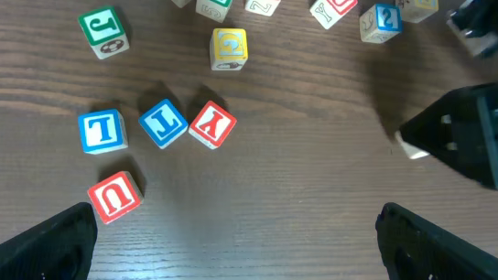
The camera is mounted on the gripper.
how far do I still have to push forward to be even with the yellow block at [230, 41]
200 millimetres.
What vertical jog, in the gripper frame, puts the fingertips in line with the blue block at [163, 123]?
Down 41 millimetres.
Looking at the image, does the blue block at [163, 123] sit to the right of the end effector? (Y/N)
N.
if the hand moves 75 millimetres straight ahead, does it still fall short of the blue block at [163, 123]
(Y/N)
Y.
